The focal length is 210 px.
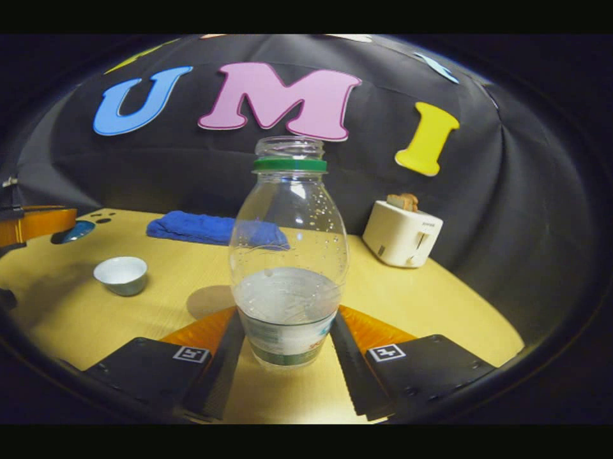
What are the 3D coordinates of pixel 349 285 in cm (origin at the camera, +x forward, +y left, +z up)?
(36.6, -8.3, -11.8)

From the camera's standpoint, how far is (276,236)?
89mm

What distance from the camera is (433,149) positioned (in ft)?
1.79

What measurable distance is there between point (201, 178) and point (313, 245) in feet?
1.82

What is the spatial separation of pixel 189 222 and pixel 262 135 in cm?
31.6

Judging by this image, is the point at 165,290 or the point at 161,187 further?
the point at 161,187

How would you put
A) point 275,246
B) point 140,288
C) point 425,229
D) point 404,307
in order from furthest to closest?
point 425,229 > point 404,307 > point 140,288 > point 275,246

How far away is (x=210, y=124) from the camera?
1.413 feet

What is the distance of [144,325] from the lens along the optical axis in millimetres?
159

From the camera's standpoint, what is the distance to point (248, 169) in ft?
1.70

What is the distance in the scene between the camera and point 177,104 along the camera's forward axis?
395 mm

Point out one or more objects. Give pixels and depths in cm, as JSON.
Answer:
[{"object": "bottle", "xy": [288, 255], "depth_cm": 9.0}, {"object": "desk", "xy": [438, 299], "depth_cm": 34.9}, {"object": "toaster", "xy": [401, 239], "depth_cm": 46.3}, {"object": "cup", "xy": [121, 275], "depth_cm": 20.8}, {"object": "blue towel", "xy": [208, 229], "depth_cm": 44.8}]

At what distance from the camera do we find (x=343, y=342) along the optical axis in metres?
0.10

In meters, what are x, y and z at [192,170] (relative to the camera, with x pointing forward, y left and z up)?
(0.506, 0.328, 0.200)

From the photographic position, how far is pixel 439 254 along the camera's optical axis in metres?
0.80

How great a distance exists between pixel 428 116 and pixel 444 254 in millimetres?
673

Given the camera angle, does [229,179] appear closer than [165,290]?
No

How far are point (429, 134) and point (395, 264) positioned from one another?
0.49 m
